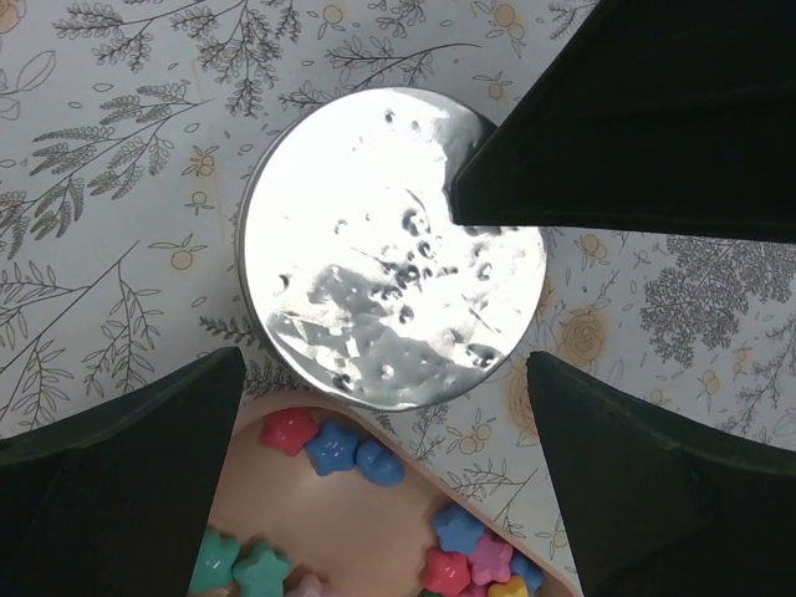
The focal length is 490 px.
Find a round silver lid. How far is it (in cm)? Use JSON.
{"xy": [393, 305], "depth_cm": 12.4}
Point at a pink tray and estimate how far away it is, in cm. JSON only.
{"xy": [363, 535], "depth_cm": 22.0}
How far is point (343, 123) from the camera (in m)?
0.116
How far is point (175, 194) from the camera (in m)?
0.206
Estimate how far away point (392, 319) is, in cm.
12.4
